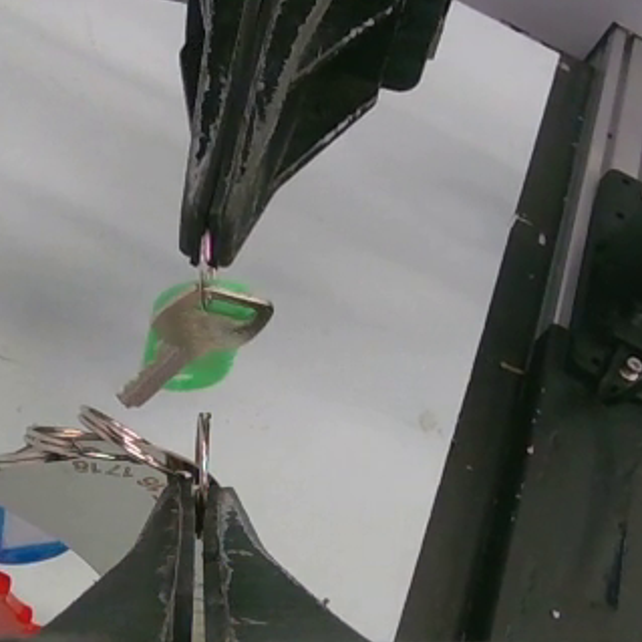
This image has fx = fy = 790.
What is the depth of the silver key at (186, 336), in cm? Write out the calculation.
Physical size ≈ 1.2 cm
Endpoints: (167, 304), (198, 356)
Size in the image = sqrt((198 - 167)^2 + (356 - 304)^2) = 61 px
Depth = focal length * physical size / size in the image = 790 * 1.2 / 61 = 15.5 cm
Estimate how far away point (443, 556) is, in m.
0.39
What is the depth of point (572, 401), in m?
0.45
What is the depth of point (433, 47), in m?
0.20
